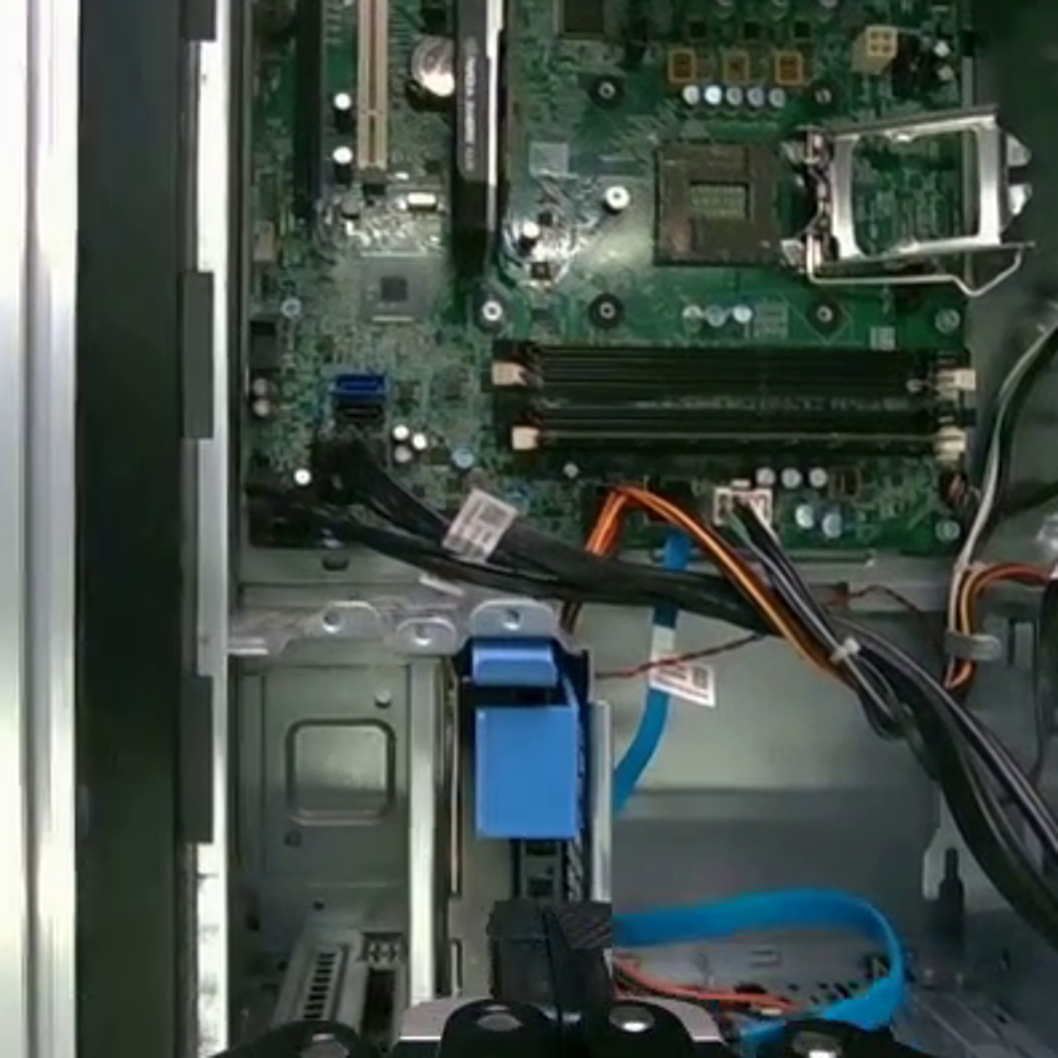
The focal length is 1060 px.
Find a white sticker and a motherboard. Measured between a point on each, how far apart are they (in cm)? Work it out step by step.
White sticker: at (487, 516), depth ≈ 28.2 cm
Motherboard: at (565, 247), depth ≈ 35.6 cm
Difference in the image plane ≈ 9.7 cm
Depth difference = 35.6 - 28.2 = 7.4 cm
Distance = √(difference in the image plane² + depth difference²) = √(9.7² + 7.4²) = 12.2 cm
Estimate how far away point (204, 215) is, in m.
0.201
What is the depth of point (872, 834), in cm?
38.0
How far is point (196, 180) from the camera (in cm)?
20.0
